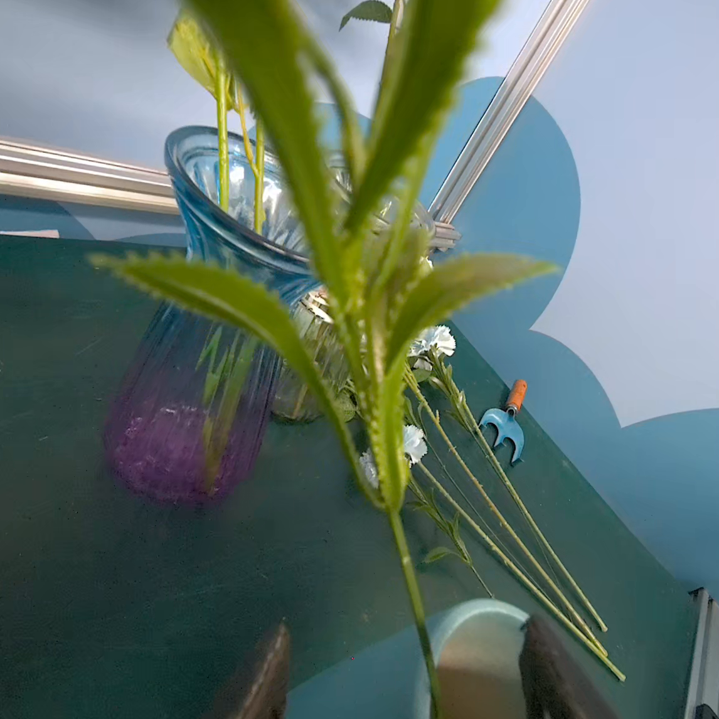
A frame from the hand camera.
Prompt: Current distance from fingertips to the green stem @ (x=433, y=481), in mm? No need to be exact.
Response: Looks like 366 mm.

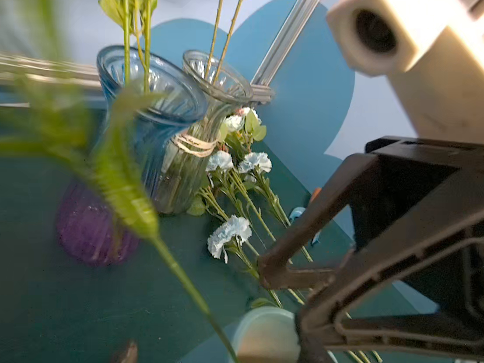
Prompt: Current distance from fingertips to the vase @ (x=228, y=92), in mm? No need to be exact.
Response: Looks like 291 mm.

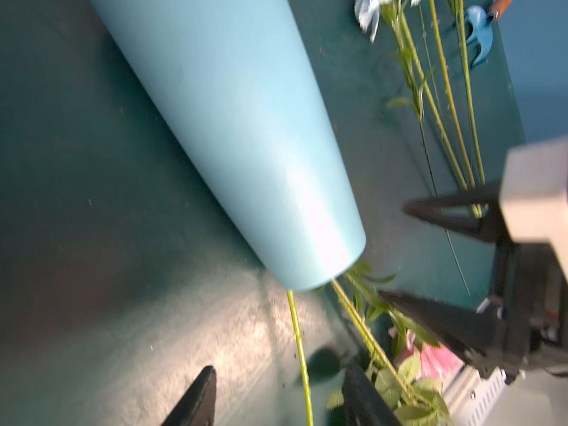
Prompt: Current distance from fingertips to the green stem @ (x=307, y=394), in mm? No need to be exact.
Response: Looks like 133 mm.

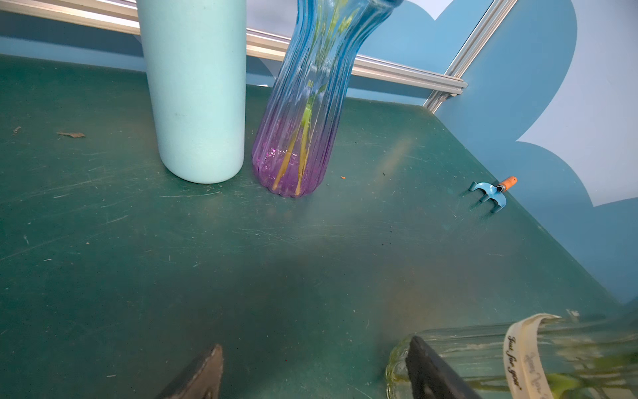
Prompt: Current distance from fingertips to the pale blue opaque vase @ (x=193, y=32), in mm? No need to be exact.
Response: Looks like 204 mm.

